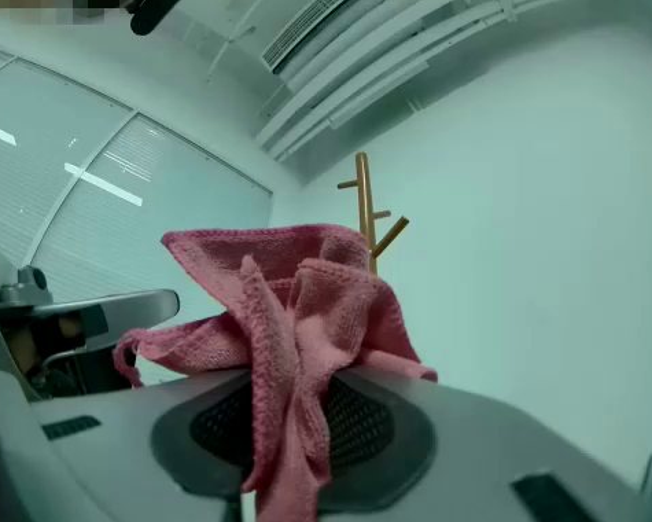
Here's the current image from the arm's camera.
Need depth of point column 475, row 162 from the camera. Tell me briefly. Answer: Somewhere near 75.0 centimetres.
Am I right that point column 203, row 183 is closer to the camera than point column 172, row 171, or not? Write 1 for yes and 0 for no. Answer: 0
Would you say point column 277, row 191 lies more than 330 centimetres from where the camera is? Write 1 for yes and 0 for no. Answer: 0
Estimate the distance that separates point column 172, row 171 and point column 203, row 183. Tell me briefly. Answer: Approximately 18.0 centimetres.
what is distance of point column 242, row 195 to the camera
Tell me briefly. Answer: Depth: 114.7 centimetres.
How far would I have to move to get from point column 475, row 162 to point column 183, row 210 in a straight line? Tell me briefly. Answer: Around 134.4 centimetres.
